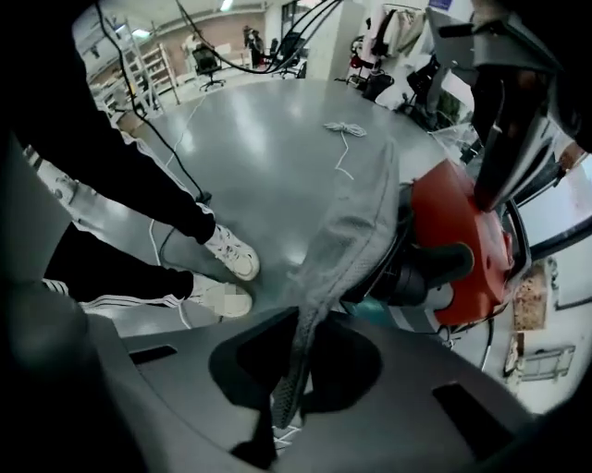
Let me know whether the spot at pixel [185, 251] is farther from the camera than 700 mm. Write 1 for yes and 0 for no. 0
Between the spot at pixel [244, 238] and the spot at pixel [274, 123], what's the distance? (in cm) Somewhere around 78 cm.
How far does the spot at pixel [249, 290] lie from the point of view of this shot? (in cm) About 47 cm.
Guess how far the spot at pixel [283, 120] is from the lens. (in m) Approximately 0.76 m.
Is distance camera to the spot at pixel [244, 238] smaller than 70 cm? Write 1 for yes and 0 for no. 1
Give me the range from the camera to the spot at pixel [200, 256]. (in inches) 19 in.
